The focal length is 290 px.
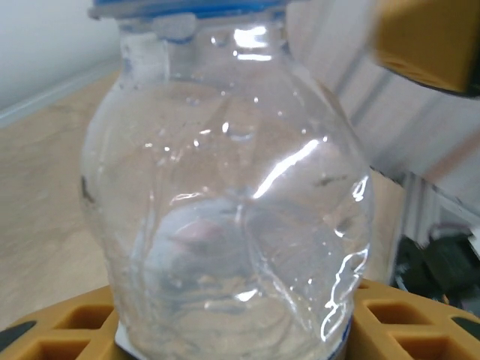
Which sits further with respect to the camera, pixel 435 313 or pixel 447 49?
pixel 447 49

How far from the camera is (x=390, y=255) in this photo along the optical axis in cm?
54.5

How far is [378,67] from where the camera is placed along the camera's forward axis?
24.12 inches

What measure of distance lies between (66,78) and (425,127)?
796mm

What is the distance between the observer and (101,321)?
2.78 inches

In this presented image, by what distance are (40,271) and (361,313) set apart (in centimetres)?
44.2

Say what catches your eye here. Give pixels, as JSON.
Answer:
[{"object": "bottle", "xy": [231, 211]}]

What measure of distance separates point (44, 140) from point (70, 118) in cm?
6.8

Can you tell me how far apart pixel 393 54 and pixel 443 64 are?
29 mm

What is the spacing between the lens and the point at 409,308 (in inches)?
2.60

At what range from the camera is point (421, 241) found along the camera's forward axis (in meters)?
0.587

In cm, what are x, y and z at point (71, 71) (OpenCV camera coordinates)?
(-38.7, -24.9, 67.7)

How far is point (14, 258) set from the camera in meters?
0.387

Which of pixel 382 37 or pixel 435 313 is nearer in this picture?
pixel 435 313

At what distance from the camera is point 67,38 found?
0.623 meters

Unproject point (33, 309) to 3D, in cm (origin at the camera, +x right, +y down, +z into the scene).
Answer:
(-25.2, 16.3, 35.9)

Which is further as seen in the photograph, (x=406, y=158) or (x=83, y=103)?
(x=406, y=158)

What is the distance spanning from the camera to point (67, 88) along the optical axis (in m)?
0.599
